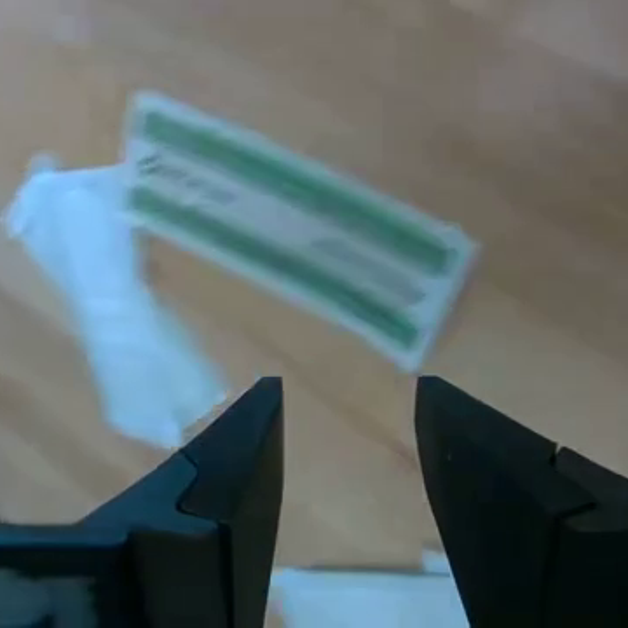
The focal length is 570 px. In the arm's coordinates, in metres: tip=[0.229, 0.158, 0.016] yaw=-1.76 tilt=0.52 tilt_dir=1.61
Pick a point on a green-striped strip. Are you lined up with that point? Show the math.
Green-striped strip: at (154, 206)
Spot straight below the gripper: (409, 345)
Gap right in the image ~ -0.071 m
Gap up in the image ~ 0.022 m
Image right, in the arm's axes = (cos(yaw), sin(yaw)) = (cos(-1.76), sin(-1.76)) = (-0.188, -0.982)
Image up, in the arm's axes = (-sin(yaw), cos(yaw)) = (0.982, -0.188)
Move = gap right * image right + gap up * image up = -0.071 * (-0.188, -0.982) + 0.022 * (0.982, -0.188) = (0.035, 0.066) m
Target = tip + move = (0.229, 0.158) + (0.035, 0.066) = (0.264, 0.224) m
Length of the move = sqrt(0.035**2 + 0.066**2) = 0.075 m
Lined up (within 0.02 m)? 0.075 >= 0.02, so no
